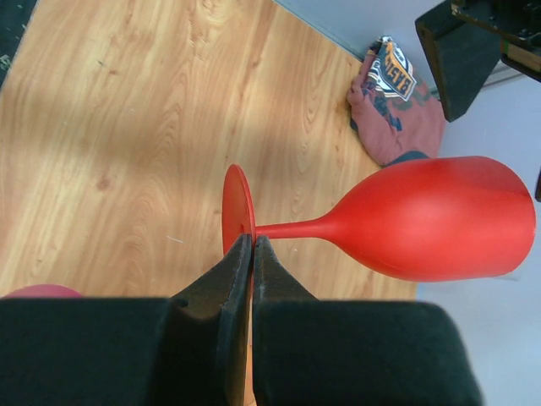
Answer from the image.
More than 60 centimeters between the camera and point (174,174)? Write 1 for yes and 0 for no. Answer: 0
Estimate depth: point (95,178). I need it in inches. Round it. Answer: About 14 inches
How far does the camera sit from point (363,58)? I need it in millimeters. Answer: About 638 millimeters
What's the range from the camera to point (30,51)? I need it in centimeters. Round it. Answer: About 34 centimeters
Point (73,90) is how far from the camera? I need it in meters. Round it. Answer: About 0.36 meters
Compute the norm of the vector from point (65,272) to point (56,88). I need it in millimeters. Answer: About 199 millimeters
